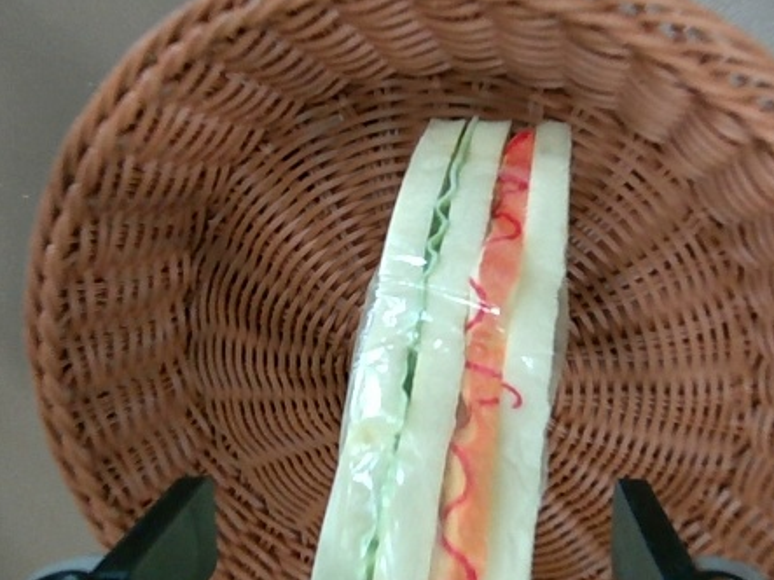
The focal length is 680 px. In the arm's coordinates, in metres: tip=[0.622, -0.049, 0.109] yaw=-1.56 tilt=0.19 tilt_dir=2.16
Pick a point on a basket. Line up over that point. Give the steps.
Basket: pixel (746, 365)
Spot straight below the gripper: (419, 488)
Offset right in the image ~ 0.097 m
Offset up in the image ~ -0.005 m (measured in the arm's xy plane; from this camera angle, the point appears above the landing spot)
Image right, in the arm's axes = (cos(yaw), sin(yaw)) = (cos(-1.56), sin(-1.56)) = (0.011, -1.000)
Image up, in the arm's axes = (-sin(yaw), cos(yaw)) = (1.000, 0.011)
Move = offset right * image right + offset up * image up = 0.097 * (0.011, -1.000) + (-0.005) * (1.000, 0.011) = (-0.004, -0.097) m
Target = tip + move = (0.622, -0.049) + (-0.004, -0.097) = (0.618, -0.146) m
Distance to move = sqrt((-0.004)**2 + (-0.097)**2) = 0.097 m
Lined up already (within 0.02 m)? 0.097 >= 0.02, so no
